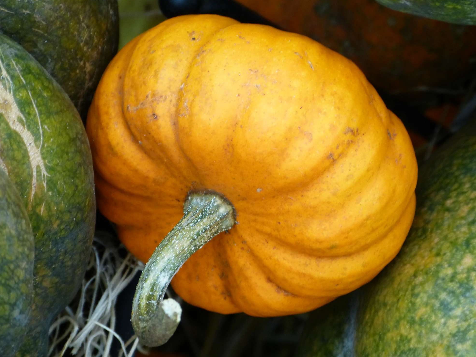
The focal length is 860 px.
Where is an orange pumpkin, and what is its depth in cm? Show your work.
Location: (255, 160)
Endpoints: (105, 74), (398, 248)
Apparent span = √((398 - 105)² + (248 - 74)²) = 341 px
Physical span ≈ 10.6 cm
Distance from the camera = focal length · physical span / apparent span = 860 · 10.6 / 341 = 26.7 cm
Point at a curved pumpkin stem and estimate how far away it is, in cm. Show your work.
Location: (170, 261)
Endpoints: (138, 338), (214, 193)
Apparent span = √((214 - 138)² + (338 - 193)²) = 164 px
Physical span ≈ 5.0 cm
Distance from the camera = focal length · physical span / apparent span = 860 · 5.0 / 164 = 26.2 cm
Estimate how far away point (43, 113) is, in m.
0.255
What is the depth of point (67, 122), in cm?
26.1
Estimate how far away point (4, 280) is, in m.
0.225
